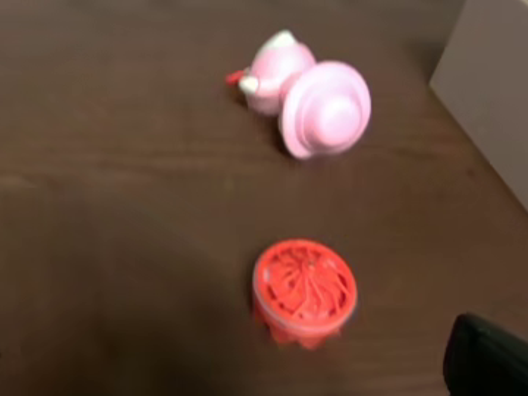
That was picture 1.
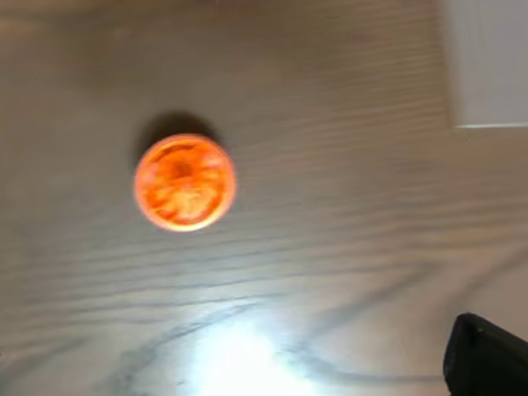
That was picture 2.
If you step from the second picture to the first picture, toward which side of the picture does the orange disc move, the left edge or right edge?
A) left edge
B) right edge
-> B
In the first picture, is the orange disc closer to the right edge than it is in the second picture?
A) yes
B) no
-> A
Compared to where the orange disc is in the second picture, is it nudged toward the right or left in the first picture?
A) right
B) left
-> A
